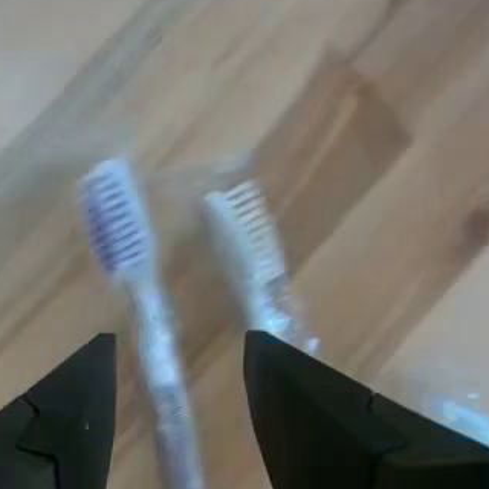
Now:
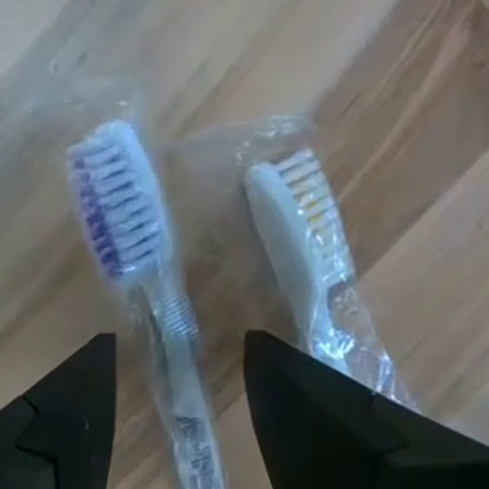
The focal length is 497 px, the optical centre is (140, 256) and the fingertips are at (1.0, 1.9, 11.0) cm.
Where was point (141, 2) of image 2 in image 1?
[126, 76]
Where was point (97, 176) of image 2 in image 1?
[98, 198]
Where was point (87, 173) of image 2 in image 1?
[92, 196]
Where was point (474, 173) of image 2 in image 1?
[368, 199]
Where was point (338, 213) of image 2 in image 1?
[272, 227]
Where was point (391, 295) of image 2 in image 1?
[316, 287]
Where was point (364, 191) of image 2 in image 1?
[292, 210]
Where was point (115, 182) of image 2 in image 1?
[112, 203]
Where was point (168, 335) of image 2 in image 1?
[152, 317]
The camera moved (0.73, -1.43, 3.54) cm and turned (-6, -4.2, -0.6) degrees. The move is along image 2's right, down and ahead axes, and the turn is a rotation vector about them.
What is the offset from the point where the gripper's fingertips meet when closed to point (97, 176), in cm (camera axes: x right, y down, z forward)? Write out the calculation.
Match in image 1: (98, 198)
Lens distortion: small
Without the rotation = (98, 198) rotated by (6, 4.2, 0.6) degrees = (135, 144)
Shift in x = 135 - 97 = 38 px
Pixels from centre = 135 - 140 = -5 px
Depth = (focal length · move right - pixels from centre · move ahead) / shift = (497 · 0.73 - (-5) · 3.54) / 38 = (362.81 - (-17.7)) / 38 = 380.51 / 38 = 10.0 cm
Right of the camera = (x - centre x) · depth / focal length = (97 - 140) · 10.0 / 497 = -0.9 cm
Down from the camera = (y - centre y) · depth / focal length = (176 - 256) · 10.0 / 497 = -1.6 cm
Offset = (right, down, depth) - fingertips = (-0.9, -1.6, 10.0) - (1.0, 1.9, 11.0) = (-1.9, -3.5, -1.0) cm
Would closing now pinch that exact spot? no
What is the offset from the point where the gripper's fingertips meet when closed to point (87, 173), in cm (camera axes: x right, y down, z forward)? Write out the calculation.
Match in image 1: (92, 196)
Lens distortion: small
Without the rotation = (92, 196) rotated by (6, 4.2, 0.6) degrees = (129, 142)
Shift in x = 129 - 87 = 42 px
Pixels from centre = 129 - 140 = -11 px
Depth = (focal length · move right - pixels from centre · move ahead) / shift = (497 · 0.73 - (-11) · 3.54) / 42 = (362.81 - (-38.94)) / 42 = 401.75 / 42 = 9.6 cm
Right of the camera = (x - centre x) · depth / focal length = (87 - 140) · 9.6 / 497 = -1.0 cm
Down from the camera = (y - centre y) · depth / focal length = (173 - 256) · 9.6 / 497 = -1.6 cm
Offset = (right, down, depth) - fingertips = (-1.0, -1.6, 9.6) - (1.0, 1.9, 11.0) = (-2.0, -3.5, -1.4) cm
Would closing now pinch that exact spot? no
